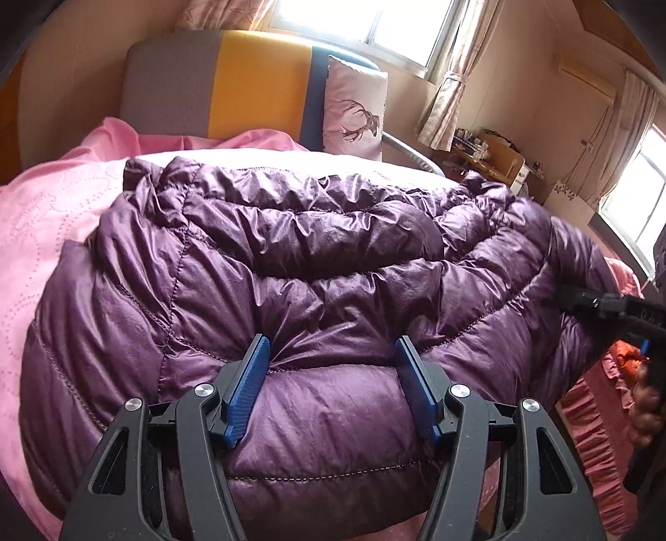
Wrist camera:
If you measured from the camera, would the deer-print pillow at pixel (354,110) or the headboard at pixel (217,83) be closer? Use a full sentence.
Checking the deer-print pillow at pixel (354,110) against the headboard at pixel (217,83), the one with less depth is the headboard.

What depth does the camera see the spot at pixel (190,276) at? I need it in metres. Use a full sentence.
The estimated depth of the spot at pixel (190,276) from the camera is 0.120 m.

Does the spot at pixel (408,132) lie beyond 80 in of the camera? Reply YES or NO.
NO

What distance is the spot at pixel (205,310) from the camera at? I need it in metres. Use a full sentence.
The spot at pixel (205,310) is at a depth of 0.117 m.

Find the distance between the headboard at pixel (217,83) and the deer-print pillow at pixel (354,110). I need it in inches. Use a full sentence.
The headboard at pixel (217,83) and the deer-print pillow at pixel (354,110) sit about 22.0 in from each other.

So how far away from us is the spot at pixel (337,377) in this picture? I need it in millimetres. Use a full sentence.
From where the picture was taken, the spot at pixel (337,377) is about 107 mm away.

